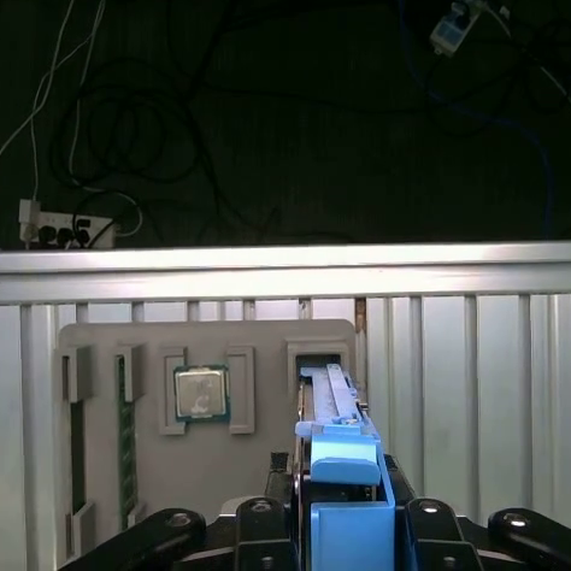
| the processor chip at <199, 394> physical width | 1.4 inches |
| camera proximity the disk at <342, 469> vs the processor chip at <199, 394> | The disk |
| the grey parts tray at <164, 341> depth value | 13.0 inches |
| point-to-point distance the grey parts tray at <164, 341>–the disk at <342, 469> | 9.0 inches |
